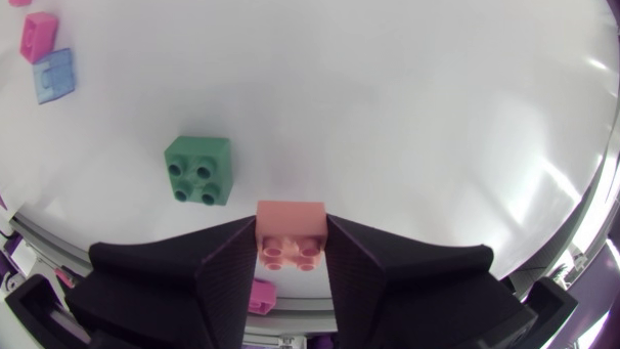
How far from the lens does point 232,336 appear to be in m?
0.061

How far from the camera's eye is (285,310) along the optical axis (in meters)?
0.203

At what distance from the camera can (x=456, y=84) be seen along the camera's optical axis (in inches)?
4.13

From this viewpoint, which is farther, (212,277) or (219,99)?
(219,99)

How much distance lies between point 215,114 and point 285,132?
3.8 centimetres

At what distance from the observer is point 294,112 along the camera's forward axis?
0.112 metres

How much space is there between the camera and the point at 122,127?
108 mm

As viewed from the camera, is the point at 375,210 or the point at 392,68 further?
the point at 375,210

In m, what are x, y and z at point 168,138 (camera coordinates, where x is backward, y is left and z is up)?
(-0.115, 0.081, 0.020)

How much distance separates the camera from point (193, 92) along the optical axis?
102mm

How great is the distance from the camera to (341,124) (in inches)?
4.58

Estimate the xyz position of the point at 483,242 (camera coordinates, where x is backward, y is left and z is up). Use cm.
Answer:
(-19.3, -18.8, -7.6)

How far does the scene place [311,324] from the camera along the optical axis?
19.2 cm

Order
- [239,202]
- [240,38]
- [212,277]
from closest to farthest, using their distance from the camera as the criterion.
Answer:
[212,277]
[240,38]
[239,202]

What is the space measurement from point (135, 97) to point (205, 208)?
84mm

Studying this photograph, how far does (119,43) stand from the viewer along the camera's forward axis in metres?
0.080

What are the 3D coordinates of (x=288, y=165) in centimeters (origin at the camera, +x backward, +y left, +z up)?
(-12.8, 1.2, 0.5)

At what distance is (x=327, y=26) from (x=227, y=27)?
0.046 metres

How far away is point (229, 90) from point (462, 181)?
0.162m

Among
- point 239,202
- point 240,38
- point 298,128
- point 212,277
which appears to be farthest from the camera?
point 239,202

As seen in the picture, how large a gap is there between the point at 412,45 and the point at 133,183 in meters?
0.194

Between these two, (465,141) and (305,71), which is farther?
(465,141)

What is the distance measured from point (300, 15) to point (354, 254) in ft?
0.320
